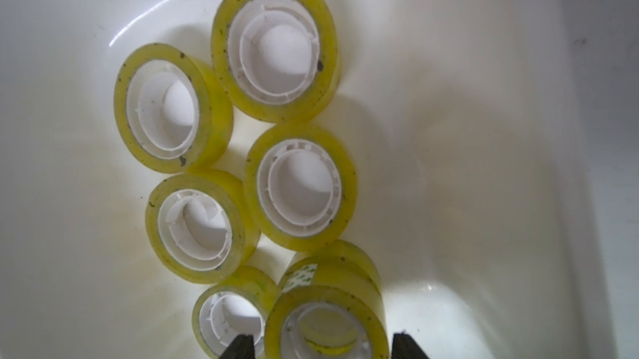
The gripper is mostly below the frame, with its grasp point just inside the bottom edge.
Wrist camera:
(1) Which direction, left or right, aligns the end effector with the tape @ (173,111)?
(a) left
(b) right
Solution: a
(2) What's the z-distance of the tape @ (173,111) from the camera?
(a) 22 centimeters
(b) 12 centimeters
Solution: b
(3) wrist camera vertical offset from the gripper's centerline to the tape @ (173,111)
(a) down: 7 centimeters
(b) up: 7 centimeters
Solution: b
